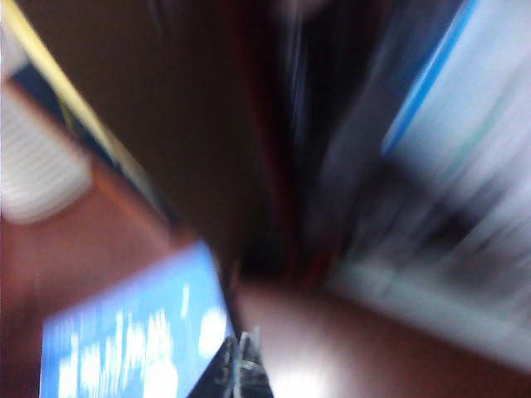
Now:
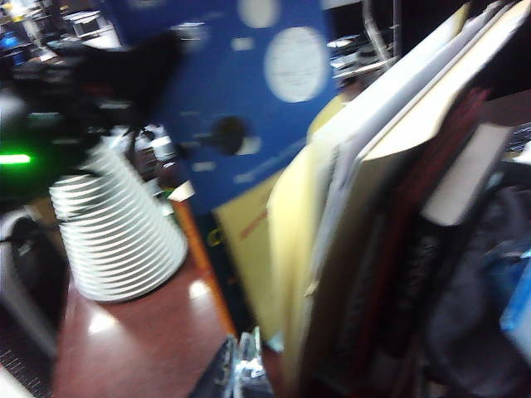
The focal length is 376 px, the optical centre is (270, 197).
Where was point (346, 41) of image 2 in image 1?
out of view
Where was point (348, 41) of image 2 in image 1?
out of view
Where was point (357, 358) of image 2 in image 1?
[284, 224]
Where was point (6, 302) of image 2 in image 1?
out of view
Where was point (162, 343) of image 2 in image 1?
[90, 249]
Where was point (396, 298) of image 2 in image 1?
[285, 136]
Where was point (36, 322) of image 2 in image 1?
out of view
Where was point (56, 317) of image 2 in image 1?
out of view
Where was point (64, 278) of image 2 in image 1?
out of view
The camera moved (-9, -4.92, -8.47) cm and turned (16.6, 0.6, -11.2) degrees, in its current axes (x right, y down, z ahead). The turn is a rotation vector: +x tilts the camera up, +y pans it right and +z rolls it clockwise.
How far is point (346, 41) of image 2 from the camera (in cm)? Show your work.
Same point in image 1: out of view, so can't triangulate
Depth by eye ~ 114.3 cm
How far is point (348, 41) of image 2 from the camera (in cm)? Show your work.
Same point in image 1: out of view, so can't triangulate
Depth by eye ~ 113.7 cm
